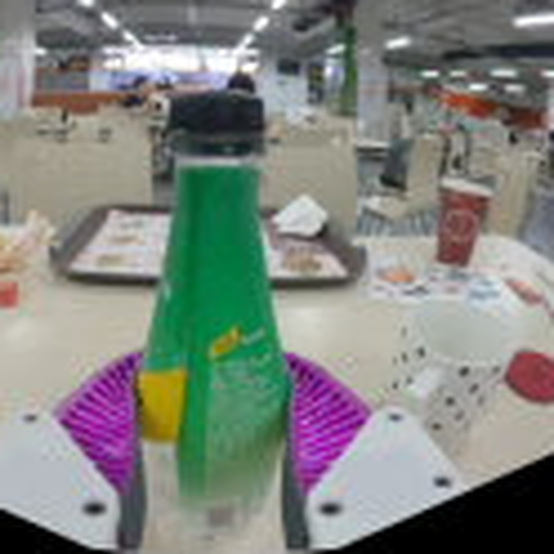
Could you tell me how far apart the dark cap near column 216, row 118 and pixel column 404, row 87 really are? 7.941 metres
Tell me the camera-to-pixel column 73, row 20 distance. 5.513 metres
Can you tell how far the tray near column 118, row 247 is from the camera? 0.510 metres
